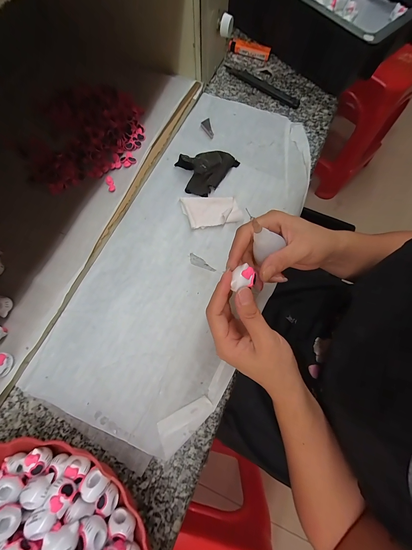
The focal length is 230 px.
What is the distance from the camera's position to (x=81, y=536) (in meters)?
0.198

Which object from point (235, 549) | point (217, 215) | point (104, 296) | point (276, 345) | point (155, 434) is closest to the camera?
point (276, 345)

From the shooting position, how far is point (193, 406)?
0.259 m

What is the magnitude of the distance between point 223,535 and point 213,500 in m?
0.496

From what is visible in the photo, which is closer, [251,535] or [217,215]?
[217,215]

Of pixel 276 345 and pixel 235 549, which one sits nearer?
pixel 276 345

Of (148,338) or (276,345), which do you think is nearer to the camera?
(276,345)

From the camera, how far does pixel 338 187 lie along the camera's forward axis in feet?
4.189

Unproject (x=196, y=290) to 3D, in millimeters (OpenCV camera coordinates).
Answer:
(-12, 19, 297)

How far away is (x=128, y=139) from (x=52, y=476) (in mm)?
409

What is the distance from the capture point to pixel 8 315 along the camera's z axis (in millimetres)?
271

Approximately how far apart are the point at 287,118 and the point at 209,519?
2.587ft

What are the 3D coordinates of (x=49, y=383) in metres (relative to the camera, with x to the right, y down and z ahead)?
(-0.178, 0.123, 0.264)

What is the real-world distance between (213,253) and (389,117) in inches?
52.59

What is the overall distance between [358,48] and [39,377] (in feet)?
2.074

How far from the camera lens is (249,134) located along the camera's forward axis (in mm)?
383

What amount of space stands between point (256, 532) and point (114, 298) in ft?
1.897

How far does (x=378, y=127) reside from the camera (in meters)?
1.085

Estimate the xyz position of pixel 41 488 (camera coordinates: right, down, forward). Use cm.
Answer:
(-14.6, 19.0, 20.6)

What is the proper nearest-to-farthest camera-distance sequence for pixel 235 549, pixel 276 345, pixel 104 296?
pixel 276 345 → pixel 104 296 → pixel 235 549

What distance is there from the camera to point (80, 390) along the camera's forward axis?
0.859ft

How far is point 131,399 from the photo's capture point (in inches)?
10.18

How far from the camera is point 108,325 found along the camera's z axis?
0.932 ft
